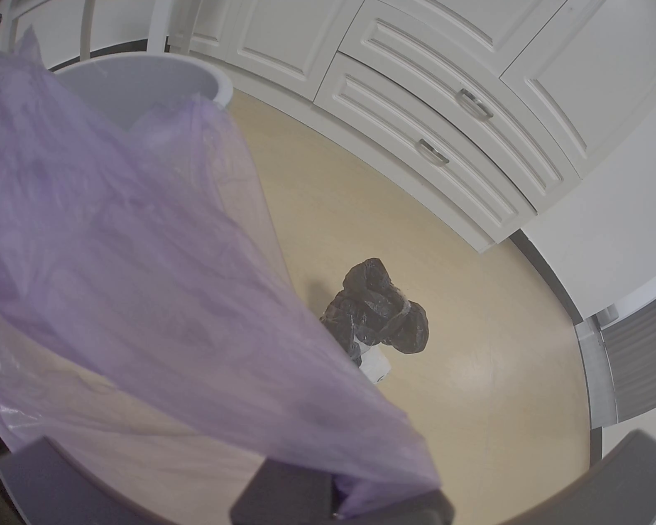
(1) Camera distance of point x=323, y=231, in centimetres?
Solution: 42.7 cm.
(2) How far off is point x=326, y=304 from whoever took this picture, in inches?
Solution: The depth is 13.4 in.
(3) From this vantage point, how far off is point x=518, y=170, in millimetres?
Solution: Approximately 459 mm.
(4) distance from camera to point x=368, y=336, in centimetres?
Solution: It's about 21.0 cm away.
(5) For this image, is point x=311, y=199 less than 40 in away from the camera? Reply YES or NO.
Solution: YES
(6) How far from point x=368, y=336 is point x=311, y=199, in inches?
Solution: Roughly 13.4 in.
